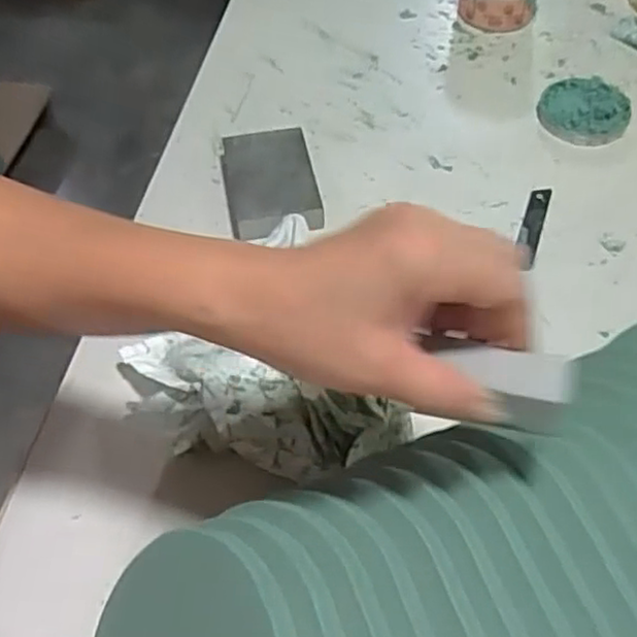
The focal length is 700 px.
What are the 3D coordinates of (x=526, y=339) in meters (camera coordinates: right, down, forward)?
(0.088, 0.009, 0.287)

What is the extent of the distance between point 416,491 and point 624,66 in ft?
1.853

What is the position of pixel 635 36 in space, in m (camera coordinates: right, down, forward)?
(0.335, -0.297, 0.704)

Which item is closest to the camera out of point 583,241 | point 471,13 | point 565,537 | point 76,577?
point 565,537

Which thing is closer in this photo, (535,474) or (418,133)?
(535,474)

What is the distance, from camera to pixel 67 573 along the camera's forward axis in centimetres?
42.8

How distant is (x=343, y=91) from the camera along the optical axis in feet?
2.216

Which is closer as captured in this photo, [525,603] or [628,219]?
[525,603]

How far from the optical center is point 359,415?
16.56 inches

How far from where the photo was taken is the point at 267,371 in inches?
16.76

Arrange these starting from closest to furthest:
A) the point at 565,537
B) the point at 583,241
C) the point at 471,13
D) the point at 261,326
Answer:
the point at 261,326, the point at 565,537, the point at 583,241, the point at 471,13

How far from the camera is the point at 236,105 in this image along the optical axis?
26.61 inches

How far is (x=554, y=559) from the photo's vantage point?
30.6 centimetres

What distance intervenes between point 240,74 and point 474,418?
1.626 feet

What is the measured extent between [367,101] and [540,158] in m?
0.173

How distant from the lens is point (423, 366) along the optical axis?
26.4cm

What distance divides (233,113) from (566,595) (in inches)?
20.85

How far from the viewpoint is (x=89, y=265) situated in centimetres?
29.7

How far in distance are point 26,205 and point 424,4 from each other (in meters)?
0.596

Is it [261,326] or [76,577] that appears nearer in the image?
[261,326]

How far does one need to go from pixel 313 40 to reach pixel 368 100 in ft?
0.382

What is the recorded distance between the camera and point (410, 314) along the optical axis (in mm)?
265

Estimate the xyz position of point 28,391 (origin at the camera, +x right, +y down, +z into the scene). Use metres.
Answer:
(-0.668, 0.169, 1.703)
